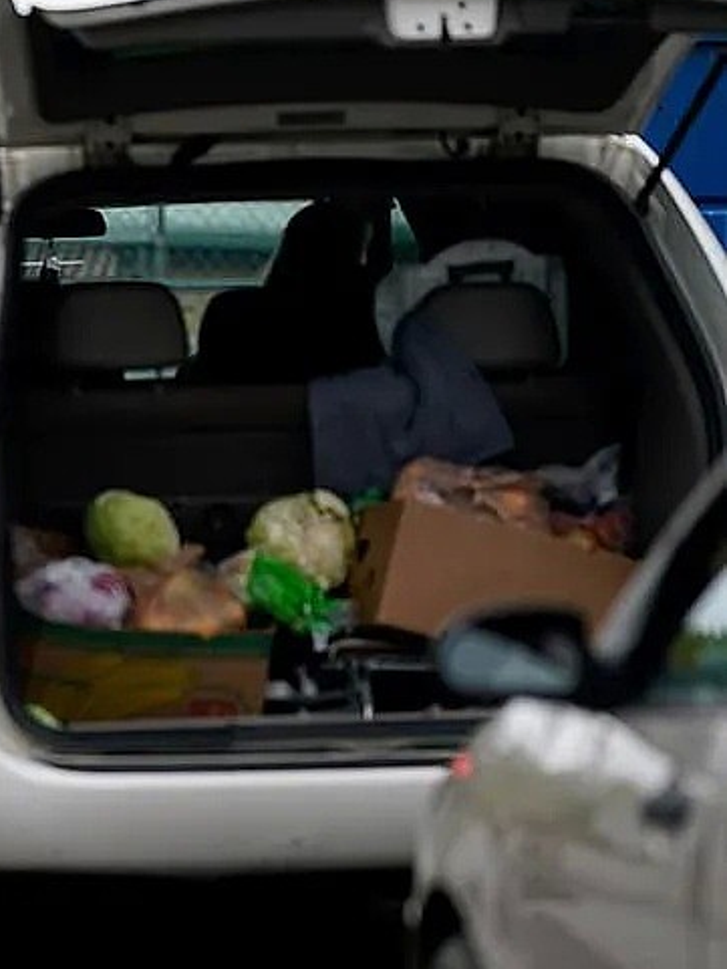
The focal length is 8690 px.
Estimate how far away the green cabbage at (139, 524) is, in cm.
1712.5
